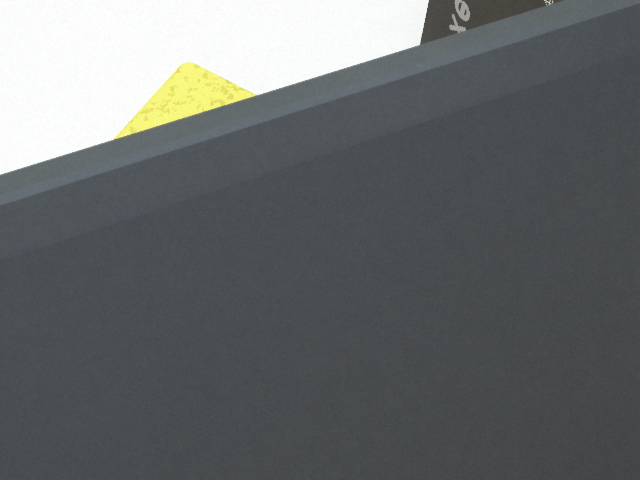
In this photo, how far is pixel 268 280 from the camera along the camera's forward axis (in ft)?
0.67

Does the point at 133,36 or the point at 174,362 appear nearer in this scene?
the point at 174,362

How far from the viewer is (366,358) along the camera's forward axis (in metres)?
0.22

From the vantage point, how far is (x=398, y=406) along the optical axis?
0.742 feet

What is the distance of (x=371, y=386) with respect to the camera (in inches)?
8.74

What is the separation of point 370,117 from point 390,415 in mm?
53

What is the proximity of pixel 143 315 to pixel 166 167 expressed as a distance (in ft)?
0.07

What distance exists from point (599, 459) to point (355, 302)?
6.8 cm

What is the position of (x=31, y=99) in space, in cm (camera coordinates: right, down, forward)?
(-9.5, -4.6, 45.2)

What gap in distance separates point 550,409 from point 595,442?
1.5cm

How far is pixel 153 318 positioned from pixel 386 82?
0.157ft

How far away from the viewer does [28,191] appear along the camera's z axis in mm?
183

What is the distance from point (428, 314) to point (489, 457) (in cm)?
3.5

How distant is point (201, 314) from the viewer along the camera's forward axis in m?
0.20

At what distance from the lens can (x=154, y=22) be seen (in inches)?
18.74

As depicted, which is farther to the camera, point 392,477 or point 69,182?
point 392,477

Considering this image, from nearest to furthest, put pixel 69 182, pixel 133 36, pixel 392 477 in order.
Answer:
pixel 69 182
pixel 392 477
pixel 133 36

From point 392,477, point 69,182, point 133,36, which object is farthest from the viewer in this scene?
point 133,36

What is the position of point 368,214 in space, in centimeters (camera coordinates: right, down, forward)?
(0.7, -0.4, 20.7)

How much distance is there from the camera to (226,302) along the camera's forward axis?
8.00 inches

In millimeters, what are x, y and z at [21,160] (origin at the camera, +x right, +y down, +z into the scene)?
(-95, -25, 438)

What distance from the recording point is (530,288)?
228 millimetres
